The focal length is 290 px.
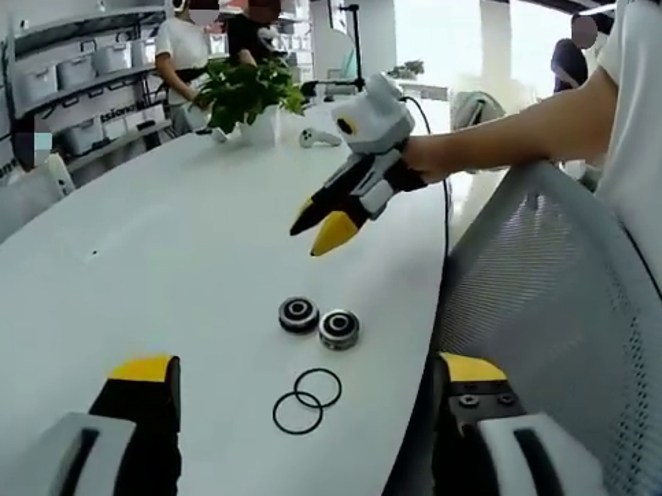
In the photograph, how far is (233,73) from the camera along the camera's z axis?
750mm

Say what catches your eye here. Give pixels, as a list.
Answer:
- rubber rings (310, 400)

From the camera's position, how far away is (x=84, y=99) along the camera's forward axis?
162.4 cm

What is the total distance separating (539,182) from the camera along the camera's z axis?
0.829 feet

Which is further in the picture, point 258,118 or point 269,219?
point 258,118

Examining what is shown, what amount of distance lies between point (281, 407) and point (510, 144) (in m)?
0.369

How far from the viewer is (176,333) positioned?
0.298 metres

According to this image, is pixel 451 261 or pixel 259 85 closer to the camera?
pixel 451 261

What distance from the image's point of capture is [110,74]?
1387 mm

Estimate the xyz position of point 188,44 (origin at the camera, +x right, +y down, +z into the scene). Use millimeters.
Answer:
(-826, -1181, 1223)

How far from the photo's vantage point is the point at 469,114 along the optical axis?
77.1 centimetres

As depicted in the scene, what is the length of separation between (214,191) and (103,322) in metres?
0.400

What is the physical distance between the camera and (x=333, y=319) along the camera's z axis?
0.291 m

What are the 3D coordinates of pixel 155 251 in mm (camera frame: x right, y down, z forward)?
(-302, 10, 433)

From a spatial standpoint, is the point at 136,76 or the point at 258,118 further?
the point at 136,76

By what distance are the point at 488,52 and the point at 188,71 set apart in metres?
5.255

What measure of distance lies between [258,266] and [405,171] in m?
0.233

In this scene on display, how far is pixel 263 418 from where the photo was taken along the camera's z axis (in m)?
0.223
